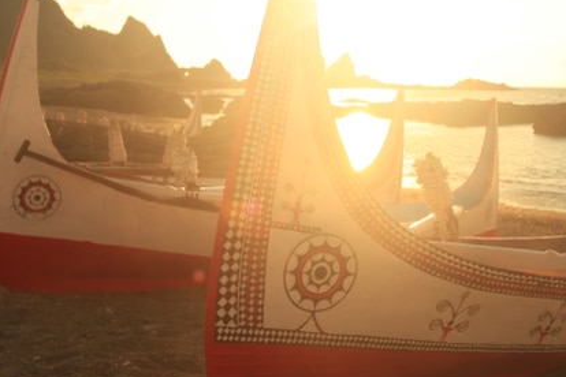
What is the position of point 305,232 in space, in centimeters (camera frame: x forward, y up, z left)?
(437, -26, -15)

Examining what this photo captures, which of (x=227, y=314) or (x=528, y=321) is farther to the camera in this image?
(x=528, y=321)

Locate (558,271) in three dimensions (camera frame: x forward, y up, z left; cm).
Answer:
(563, -66, -225)

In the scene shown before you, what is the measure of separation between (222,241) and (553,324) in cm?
292

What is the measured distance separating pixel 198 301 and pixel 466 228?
13.9 feet

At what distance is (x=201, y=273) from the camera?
8.81 m

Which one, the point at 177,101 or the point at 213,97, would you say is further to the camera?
the point at 213,97

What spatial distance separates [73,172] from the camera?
7841 mm

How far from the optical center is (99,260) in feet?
27.0

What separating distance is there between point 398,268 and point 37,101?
4895 millimetres

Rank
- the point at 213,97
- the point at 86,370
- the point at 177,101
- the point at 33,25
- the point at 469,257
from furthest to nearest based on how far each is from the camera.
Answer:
the point at 213,97
the point at 177,101
the point at 33,25
the point at 86,370
the point at 469,257

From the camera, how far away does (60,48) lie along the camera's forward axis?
79.3 m

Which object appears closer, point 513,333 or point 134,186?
point 513,333

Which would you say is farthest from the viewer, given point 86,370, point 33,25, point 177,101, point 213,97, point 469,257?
point 213,97

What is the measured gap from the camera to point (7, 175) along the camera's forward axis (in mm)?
7660

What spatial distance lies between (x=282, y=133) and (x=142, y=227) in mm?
4362

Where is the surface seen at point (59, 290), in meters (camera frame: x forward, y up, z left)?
(8.31, -1.15, 2.59)

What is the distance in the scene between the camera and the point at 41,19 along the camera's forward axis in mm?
76286

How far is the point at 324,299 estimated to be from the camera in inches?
176

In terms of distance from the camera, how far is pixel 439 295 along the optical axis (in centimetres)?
486

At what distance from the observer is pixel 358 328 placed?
4.63 meters

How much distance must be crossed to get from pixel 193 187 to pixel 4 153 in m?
2.18

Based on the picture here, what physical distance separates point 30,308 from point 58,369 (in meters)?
1.81
